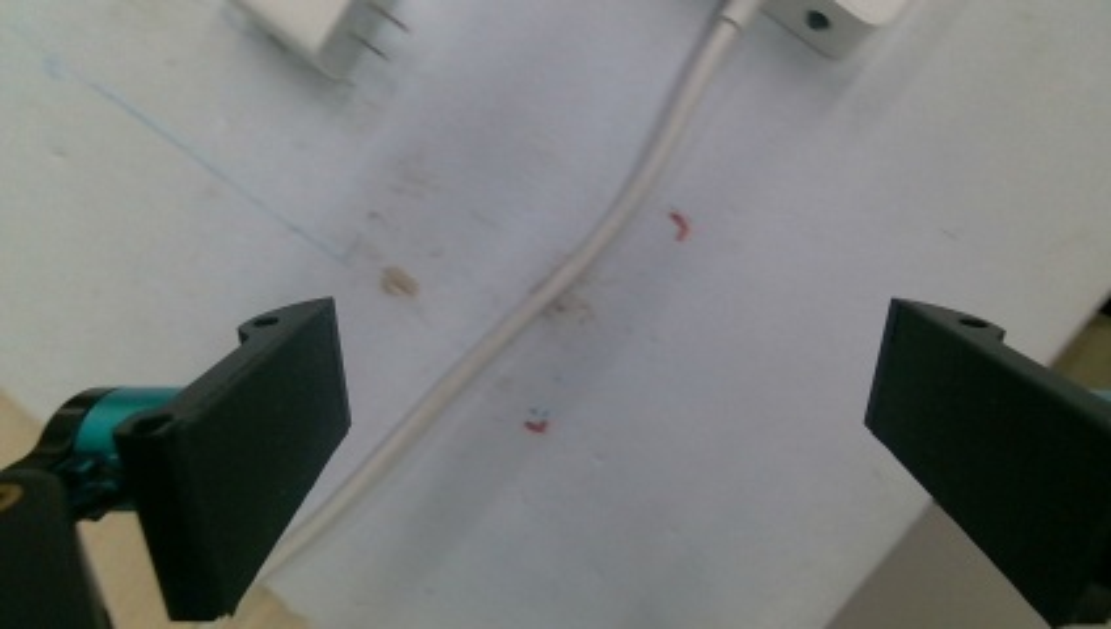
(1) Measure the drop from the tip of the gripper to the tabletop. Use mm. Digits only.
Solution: 107
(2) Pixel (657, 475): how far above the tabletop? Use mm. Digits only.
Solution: 0
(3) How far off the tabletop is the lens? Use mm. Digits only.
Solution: 219
